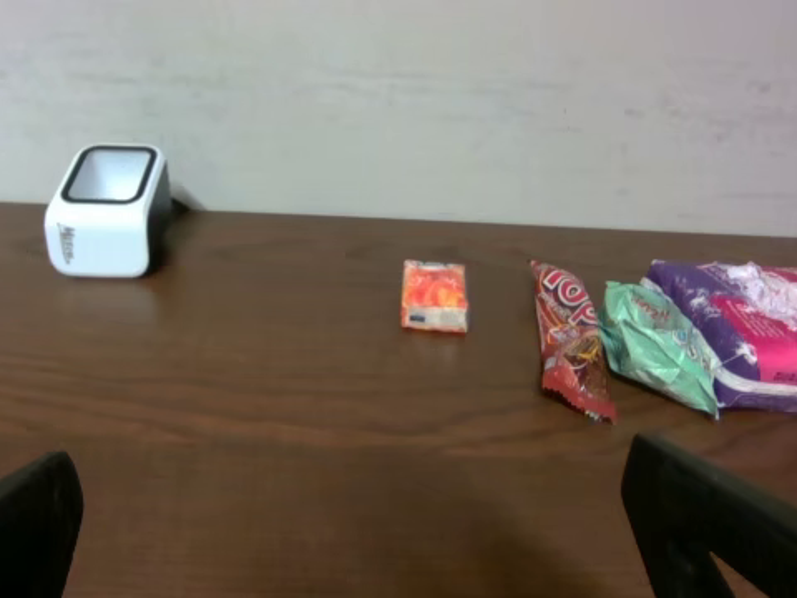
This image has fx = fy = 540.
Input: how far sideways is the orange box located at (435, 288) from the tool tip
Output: Right: 74 mm
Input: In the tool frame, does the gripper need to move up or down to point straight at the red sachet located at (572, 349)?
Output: Down
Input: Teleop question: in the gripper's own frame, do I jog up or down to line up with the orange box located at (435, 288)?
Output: Down
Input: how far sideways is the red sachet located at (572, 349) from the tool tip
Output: Right: 160 mm
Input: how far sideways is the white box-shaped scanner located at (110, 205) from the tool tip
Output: Left: 198 mm
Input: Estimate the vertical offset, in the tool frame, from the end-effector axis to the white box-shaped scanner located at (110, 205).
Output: Down: 47 mm
